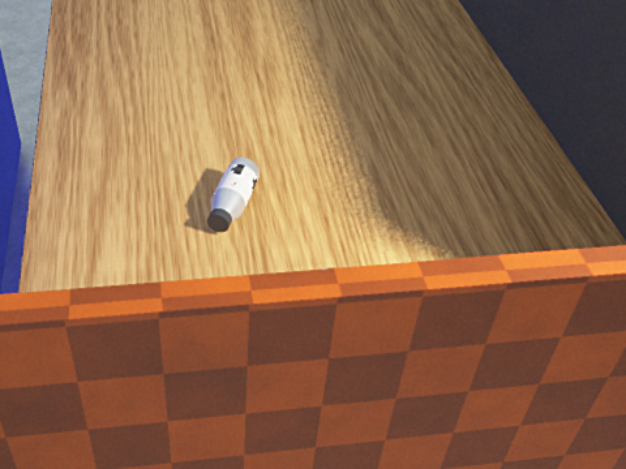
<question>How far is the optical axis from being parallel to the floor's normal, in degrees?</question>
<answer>47 degrees.</answer>
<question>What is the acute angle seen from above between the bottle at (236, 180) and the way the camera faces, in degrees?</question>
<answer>9 degrees.</answer>
